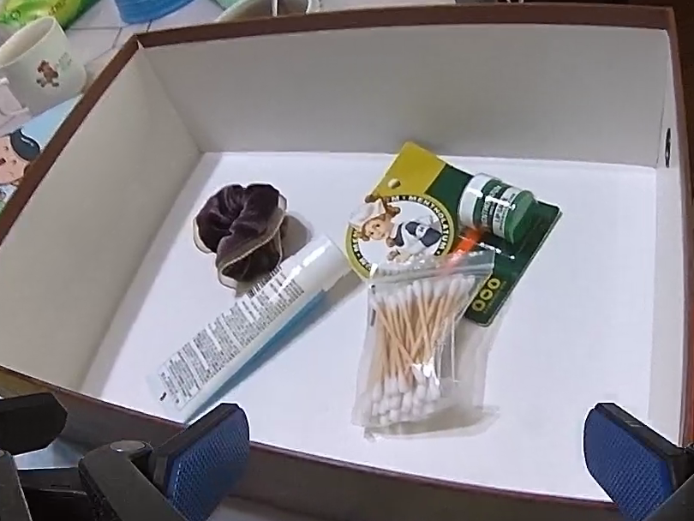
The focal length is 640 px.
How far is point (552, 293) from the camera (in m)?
0.339
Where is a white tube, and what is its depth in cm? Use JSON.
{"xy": [254, 326], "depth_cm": 34.1}
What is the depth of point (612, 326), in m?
0.321
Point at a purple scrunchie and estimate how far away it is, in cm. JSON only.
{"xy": [240, 235], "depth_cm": 36.4}
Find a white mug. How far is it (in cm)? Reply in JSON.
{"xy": [36, 68], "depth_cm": 52.9}
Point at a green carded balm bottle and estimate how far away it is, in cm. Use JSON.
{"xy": [456, 228], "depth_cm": 37.6}
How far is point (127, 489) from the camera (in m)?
0.077
